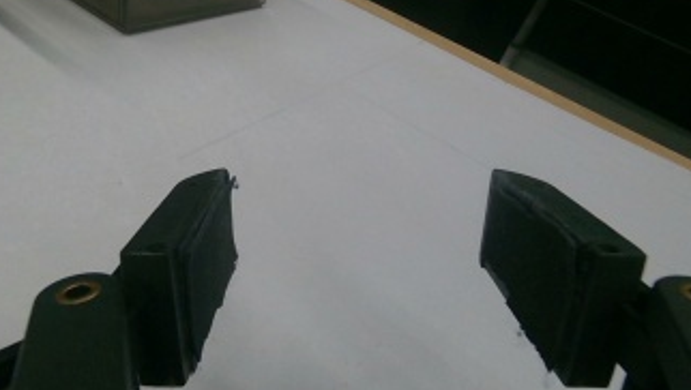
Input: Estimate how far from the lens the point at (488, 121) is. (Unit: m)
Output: approximately 0.326 metres
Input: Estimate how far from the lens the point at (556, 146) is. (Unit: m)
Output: approximately 0.326 metres
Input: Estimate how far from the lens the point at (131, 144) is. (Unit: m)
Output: approximately 0.199 metres
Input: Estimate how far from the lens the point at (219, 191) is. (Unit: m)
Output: approximately 0.092 metres
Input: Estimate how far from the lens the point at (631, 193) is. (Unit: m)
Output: approximately 0.306 metres
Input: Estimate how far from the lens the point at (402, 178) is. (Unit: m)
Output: approximately 0.242 metres
